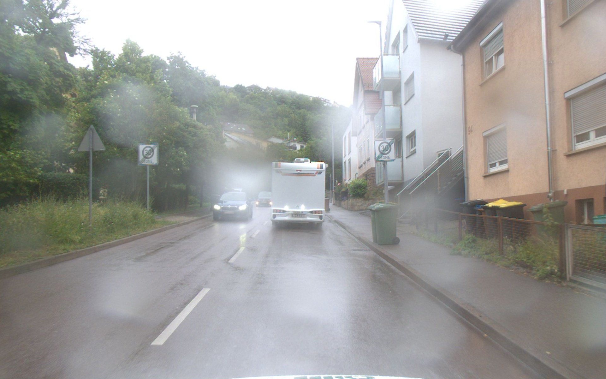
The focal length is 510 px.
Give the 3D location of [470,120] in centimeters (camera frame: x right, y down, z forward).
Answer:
(564, -217, 1769)

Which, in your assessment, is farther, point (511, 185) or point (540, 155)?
point (511, 185)

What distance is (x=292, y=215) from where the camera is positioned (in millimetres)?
20121

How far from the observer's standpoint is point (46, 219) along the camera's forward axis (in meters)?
13.5

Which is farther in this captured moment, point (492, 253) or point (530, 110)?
point (530, 110)

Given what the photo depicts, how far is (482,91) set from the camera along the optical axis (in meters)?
16.6

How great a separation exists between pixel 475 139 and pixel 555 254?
9825 millimetres

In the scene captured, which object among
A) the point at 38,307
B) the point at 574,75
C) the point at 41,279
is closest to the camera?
the point at 38,307

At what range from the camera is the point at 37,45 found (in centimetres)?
1093

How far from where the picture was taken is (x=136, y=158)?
26.1 meters

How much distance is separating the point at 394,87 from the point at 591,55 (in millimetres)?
19515

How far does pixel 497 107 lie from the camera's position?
50.7 ft

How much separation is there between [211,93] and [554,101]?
5423 centimetres

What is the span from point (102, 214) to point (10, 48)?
728 centimetres

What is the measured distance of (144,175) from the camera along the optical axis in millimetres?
26814

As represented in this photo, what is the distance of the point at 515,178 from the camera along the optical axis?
1425cm

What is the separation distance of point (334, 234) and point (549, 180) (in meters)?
7.90

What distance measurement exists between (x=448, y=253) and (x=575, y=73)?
15.4 ft

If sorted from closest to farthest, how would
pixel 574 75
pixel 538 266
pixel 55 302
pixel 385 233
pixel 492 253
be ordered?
1. pixel 55 302
2. pixel 538 266
3. pixel 492 253
4. pixel 574 75
5. pixel 385 233

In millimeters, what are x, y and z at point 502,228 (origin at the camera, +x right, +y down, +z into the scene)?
(3801, 781, 9948)

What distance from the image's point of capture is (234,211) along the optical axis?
26.3 meters

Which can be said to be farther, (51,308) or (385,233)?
(385,233)

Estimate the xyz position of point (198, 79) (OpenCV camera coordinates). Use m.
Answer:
(-12.34, -11.50, 57.49)
